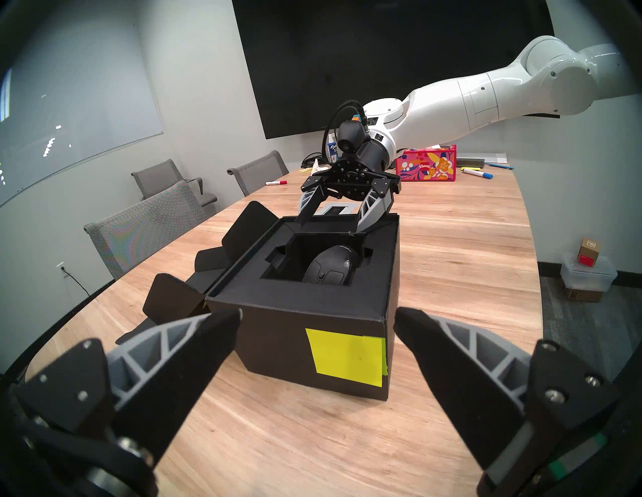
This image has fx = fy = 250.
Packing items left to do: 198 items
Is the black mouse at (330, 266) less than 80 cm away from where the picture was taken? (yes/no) yes
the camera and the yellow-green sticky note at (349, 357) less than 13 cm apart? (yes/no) no
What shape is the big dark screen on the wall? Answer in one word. Rectangular
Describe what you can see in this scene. A white robot arm with a dark gripper reaches over a light wooden table in what looks like a meeting room. An open black box with a dark rounded object inside sits on the table, and the camera's own gripper fingers show at the bottom. Grey chairs, a whiteboard and a large dark screen are in the background.
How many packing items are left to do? 198 items
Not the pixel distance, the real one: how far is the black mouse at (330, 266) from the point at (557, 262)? about 167.4 cm
